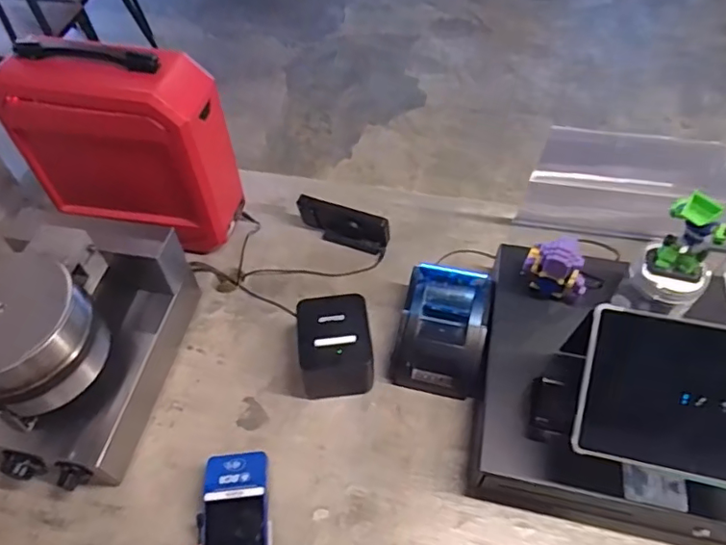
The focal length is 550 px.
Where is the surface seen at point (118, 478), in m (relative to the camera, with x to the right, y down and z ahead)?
(-0.344, 0.289, 0.769)

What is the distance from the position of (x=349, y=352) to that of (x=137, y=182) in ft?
1.762

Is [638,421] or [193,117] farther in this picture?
[193,117]

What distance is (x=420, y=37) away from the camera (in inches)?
101.54

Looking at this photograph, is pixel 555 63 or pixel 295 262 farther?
pixel 555 63

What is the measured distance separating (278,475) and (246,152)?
5.554 ft

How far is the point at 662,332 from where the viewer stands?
1.929 ft

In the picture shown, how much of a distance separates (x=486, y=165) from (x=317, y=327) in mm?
1342

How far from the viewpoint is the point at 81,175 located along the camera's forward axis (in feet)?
3.101

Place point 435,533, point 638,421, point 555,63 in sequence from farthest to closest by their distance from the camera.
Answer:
1. point 555,63
2. point 435,533
3. point 638,421

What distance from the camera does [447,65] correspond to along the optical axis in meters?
2.541

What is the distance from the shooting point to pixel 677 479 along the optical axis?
664 millimetres

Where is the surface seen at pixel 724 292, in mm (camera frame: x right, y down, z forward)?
(529, 29, 815)

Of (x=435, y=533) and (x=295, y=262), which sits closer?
(x=435, y=533)

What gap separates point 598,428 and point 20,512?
2.469ft

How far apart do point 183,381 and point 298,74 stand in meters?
1.841

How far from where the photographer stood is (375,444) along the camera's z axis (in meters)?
0.793

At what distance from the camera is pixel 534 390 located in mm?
730

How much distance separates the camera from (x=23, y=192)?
109.1 centimetres

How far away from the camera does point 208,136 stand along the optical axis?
82.2cm

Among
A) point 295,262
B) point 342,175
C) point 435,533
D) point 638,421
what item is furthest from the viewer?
point 342,175

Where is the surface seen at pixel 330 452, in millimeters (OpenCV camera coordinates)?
(-48, 259, 793)

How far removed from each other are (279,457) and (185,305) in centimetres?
30.0
